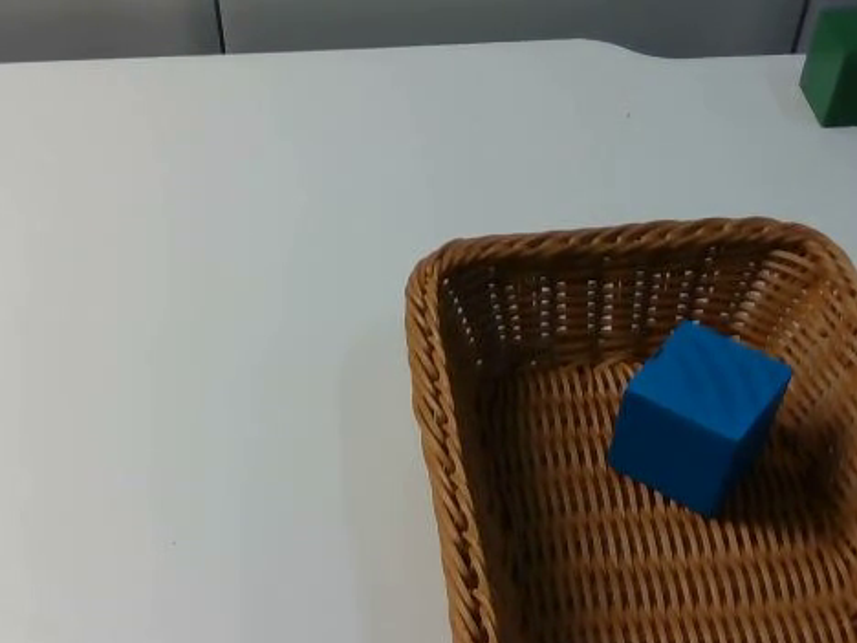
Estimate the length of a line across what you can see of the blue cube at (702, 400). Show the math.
Physical span ≈ 6.9 cm
Edges: (658, 489), (732, 340)
Span in pixels = √((732 - 658)² + (489 - 340)²) = 166 px
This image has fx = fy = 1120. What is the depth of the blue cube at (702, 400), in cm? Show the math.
Depth = focal length · physical span / span in pixels = 1120 · 6.9 / 166 = 46.6 cm
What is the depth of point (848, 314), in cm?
48.4
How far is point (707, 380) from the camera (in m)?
0.46
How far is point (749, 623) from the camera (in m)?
0.45
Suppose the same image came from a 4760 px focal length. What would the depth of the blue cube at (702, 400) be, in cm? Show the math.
Depth = focal length · physical span / span in pixels = 4760 · 6.9 / 166 = 197.9 cm
